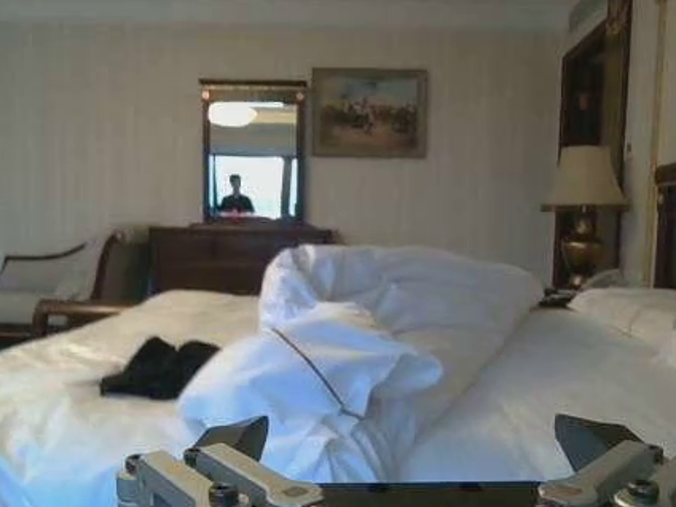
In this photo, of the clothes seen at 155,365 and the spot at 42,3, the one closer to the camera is the clothes seen at 155,365.
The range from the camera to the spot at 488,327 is 5 feet.
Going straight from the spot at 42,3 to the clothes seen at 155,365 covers 14 feet.
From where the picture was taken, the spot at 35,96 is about 15 feet away.
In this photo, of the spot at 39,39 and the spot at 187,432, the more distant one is the spot at 39,39.
